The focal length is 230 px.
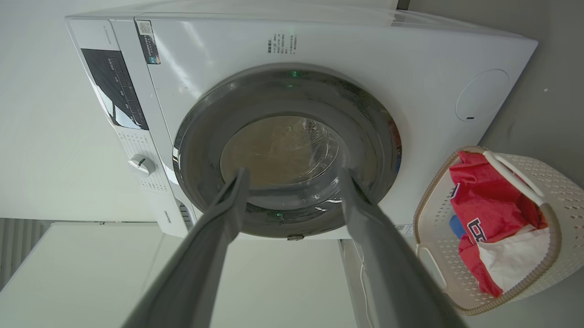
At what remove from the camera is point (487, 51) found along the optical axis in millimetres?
385

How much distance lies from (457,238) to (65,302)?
1796 mm

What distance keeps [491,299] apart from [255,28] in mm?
665

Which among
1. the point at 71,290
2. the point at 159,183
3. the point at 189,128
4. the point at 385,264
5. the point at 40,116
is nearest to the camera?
the point at 385,264

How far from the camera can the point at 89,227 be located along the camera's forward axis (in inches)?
58.92

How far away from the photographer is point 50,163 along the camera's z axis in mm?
1179

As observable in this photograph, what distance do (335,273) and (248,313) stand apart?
542 millimetres

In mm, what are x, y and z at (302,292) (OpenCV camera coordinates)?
(74, 734, 1243)

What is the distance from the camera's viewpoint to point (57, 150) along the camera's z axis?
44.41 inches

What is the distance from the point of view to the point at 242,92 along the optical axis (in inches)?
14.16

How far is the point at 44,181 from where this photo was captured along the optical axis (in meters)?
1.254

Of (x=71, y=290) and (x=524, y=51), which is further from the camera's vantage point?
(x=71, y=290)

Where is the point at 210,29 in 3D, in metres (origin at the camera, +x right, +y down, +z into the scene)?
(-0.122, -0.204, 0.343)

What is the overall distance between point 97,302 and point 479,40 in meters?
1.818

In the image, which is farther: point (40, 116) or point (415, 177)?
point (40, 116)

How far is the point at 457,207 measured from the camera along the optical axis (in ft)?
1.389

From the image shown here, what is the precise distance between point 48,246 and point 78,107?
1.047 metres

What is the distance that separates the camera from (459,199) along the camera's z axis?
424 millimetres

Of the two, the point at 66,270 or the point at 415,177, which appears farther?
the point at 66,270

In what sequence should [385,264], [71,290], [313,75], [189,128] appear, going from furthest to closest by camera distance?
[71,290]
[189,128]
[313,75]
[385,264]

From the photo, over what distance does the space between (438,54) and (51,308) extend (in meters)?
1.914

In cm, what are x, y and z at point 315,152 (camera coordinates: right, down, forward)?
(6.2, -2.3, 55.2)

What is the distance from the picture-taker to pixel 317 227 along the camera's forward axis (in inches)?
25.11
